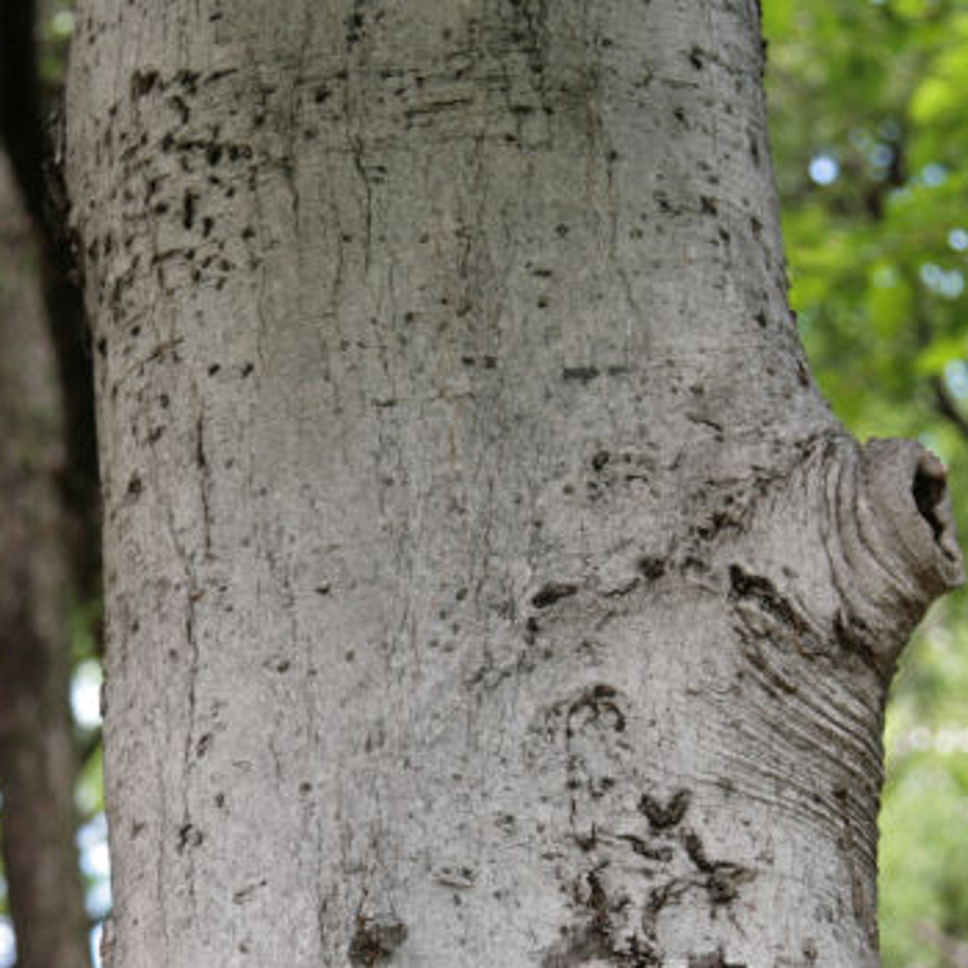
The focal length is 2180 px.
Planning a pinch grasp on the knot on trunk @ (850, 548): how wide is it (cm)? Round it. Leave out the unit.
10

